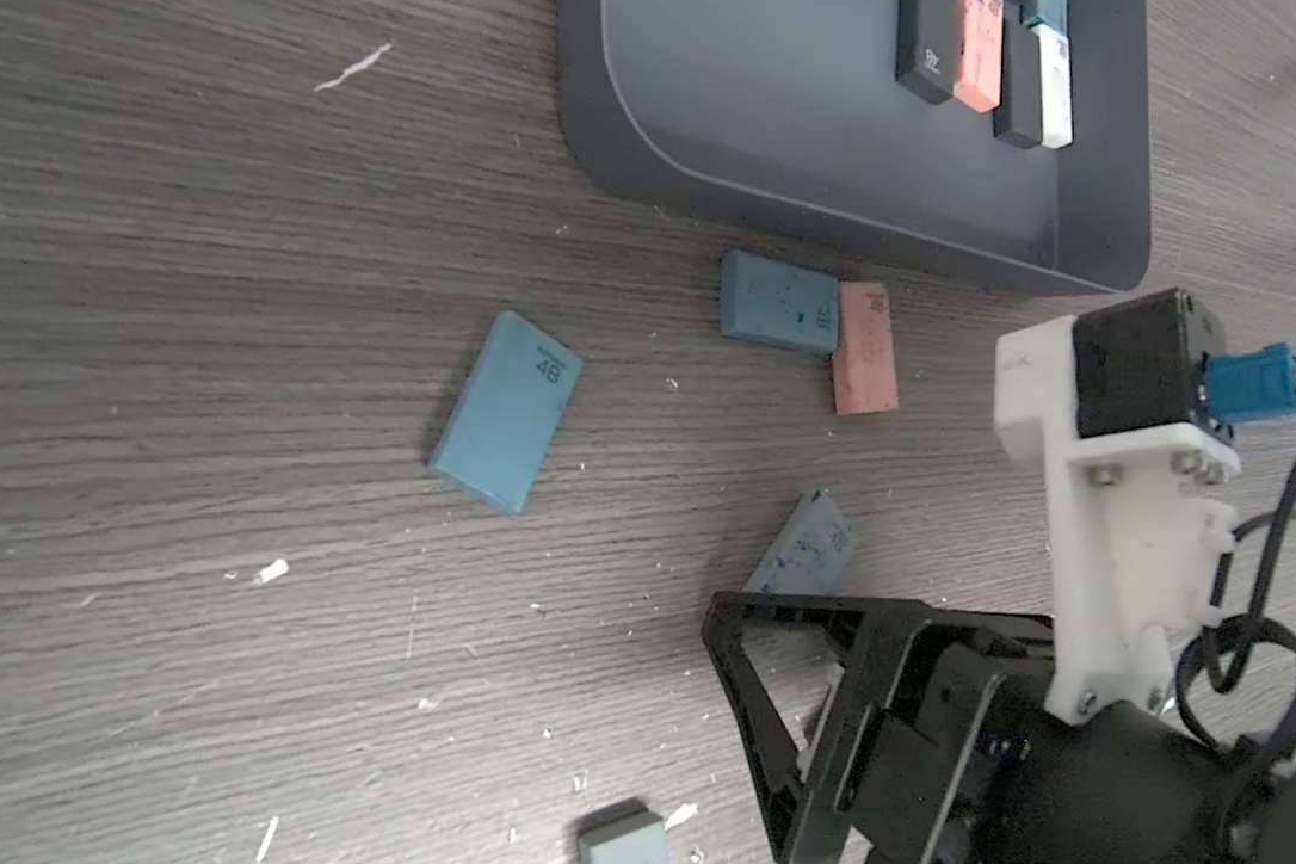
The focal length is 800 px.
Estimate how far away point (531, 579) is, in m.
0.222
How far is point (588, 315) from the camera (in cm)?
23.5
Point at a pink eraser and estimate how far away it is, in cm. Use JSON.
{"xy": [869, 349], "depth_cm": 29.0}
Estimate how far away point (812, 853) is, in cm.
18.2
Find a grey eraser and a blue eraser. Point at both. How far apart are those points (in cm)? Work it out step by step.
Grey eraser: at (622, 851), depth ~ 22.7 cm
Blue eraser: at (526, 369), depth ~ 21.3 cm
Offset in the image plane ~ 12.8 cm
Depth offset = 22.7 - 21.3 = 1.4 cm
Straight-line distance = sqrt(offset in the image plane**2 + depth offset**2) = sqrt(12.8**2 + 1.4**2) = 12.9 cm
